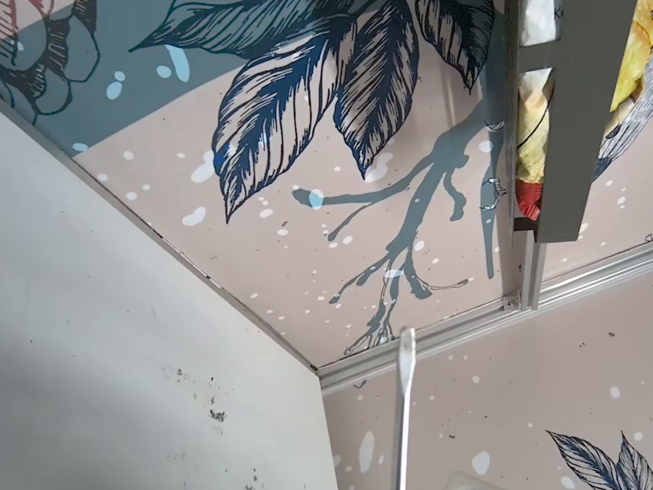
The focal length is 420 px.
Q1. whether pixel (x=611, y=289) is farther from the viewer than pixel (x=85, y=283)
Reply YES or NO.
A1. YES

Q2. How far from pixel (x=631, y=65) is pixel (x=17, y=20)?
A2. Approx. 16.7 inches

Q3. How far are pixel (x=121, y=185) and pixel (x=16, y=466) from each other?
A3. Approx. 10.2 inches

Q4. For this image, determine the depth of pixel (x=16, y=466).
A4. Approx. 9.5 inches

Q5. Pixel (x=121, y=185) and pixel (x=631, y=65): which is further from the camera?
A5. Pixel (x=121, y=185)

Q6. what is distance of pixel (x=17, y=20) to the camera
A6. Approx. 13.2 inches

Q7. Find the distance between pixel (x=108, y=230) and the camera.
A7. Approx. 15.2 inches

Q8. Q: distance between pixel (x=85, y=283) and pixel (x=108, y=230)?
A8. Approx. 2.4 inches

